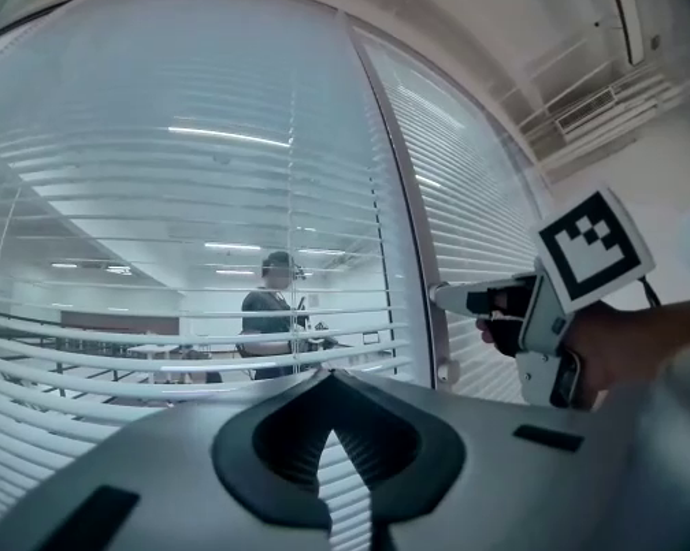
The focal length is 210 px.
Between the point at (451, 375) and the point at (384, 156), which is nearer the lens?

the point at (451, 375)

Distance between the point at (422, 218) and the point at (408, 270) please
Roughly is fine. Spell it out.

eight centimetres

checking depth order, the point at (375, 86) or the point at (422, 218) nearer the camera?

the point at (422, 218)

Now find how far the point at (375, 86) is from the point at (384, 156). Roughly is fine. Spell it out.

twenty-two centimetres

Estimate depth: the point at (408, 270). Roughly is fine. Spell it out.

twenty-six centimetres

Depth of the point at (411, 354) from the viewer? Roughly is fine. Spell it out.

twenty-five centimetres

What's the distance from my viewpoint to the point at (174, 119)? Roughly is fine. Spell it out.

seventeen centimetres

